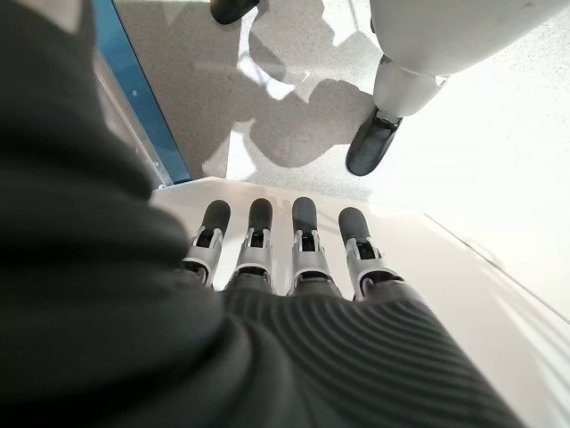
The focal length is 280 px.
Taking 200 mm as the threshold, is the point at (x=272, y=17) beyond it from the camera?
Yes
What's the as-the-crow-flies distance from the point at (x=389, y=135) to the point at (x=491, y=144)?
About 179 mm
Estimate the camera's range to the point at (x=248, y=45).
About 522 mm
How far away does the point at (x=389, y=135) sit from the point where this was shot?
About 495 mm
